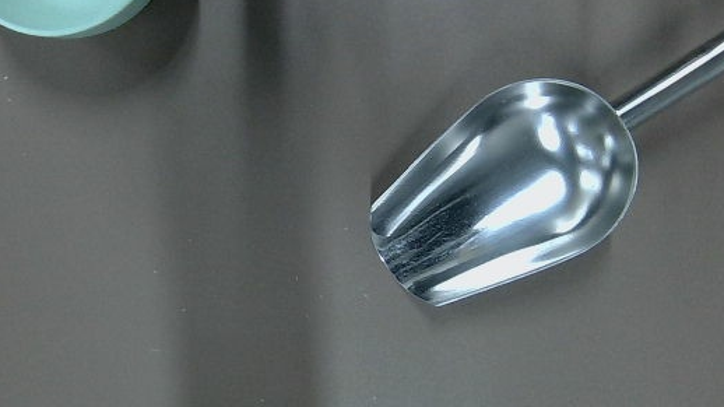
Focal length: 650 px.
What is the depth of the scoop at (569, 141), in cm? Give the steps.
True span ≈ 8.9 cm
Edges: (546, 78), (605, 235)
Span in the image = √((605 − 546)² + (235 − 78)²) = 168 px
Distance = focal length × true span / span in the image = 650 × 8.9 / 168 = 34.4 cm
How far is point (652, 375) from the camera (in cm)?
37.6
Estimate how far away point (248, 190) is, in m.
0.401
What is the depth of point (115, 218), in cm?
41.3
